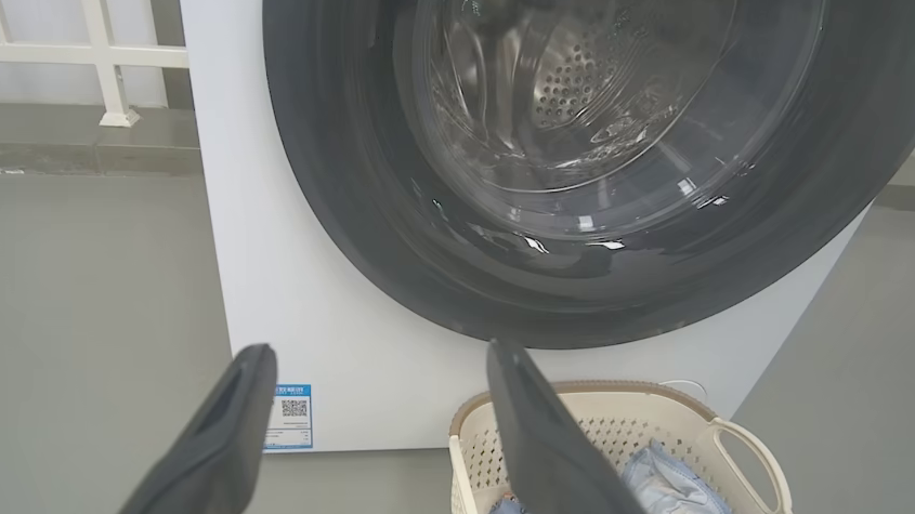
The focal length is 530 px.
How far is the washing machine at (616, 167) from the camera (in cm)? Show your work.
Real span ≈ 52.4 cm
Endpoints: (204, 167), (896, 167)
Apparent span = 896 - 204 = 692 px
Depth = focal length × real span / apparent span = 530 × 52.4 / 692 = 40.1 cm
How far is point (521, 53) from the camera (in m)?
0.415
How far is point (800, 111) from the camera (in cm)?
39.3
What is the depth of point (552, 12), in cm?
39.7
